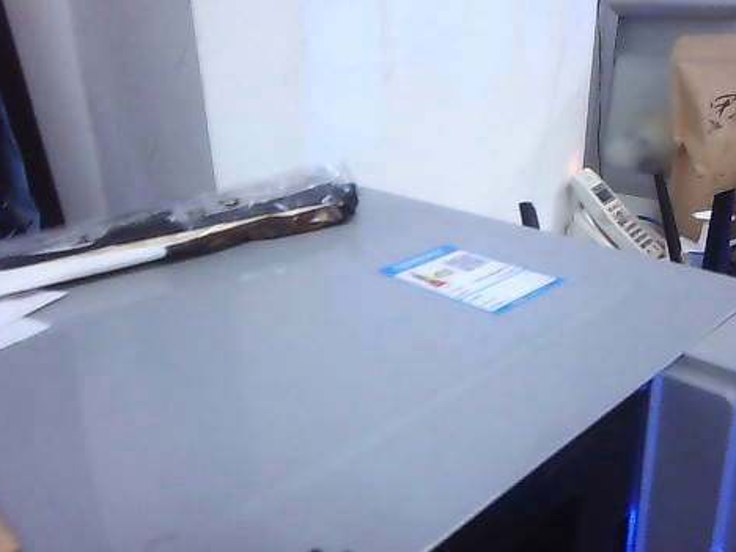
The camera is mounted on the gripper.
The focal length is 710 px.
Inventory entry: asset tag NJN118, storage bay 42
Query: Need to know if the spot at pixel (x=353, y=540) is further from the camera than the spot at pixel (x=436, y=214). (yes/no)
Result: no
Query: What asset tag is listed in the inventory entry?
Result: The asset tag listed is NJN118.
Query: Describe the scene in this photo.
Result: A smooth grey surface fills most of the view, with a blue-and-white card lying on it and a long, plastic-wrapped item with some white papers at the left. Behind it are a pale wall, a beige telephone and a brown paper bag. Blue light glows on something dark below the surface's right edge.
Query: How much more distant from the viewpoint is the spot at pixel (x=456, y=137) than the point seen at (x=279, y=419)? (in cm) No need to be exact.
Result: 57
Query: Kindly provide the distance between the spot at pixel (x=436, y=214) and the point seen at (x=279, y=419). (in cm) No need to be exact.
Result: 20
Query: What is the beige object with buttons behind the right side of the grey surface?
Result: It looks like a desk telephone.
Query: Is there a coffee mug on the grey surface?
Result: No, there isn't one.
